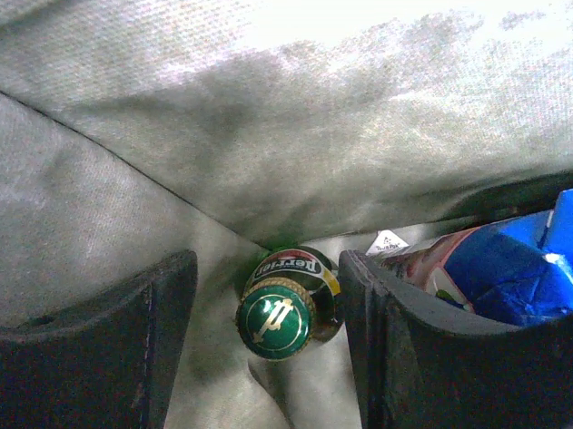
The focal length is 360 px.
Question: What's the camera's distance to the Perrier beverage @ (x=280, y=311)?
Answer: around 0.121 metres

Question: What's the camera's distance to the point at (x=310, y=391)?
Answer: around 0.285 metres

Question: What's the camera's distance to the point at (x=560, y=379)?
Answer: around 0.037 metres

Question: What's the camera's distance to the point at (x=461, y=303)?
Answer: around 0.103 metres

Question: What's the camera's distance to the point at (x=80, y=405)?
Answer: around 0.066 metres

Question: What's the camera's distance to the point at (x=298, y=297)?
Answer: around 0.123 metres

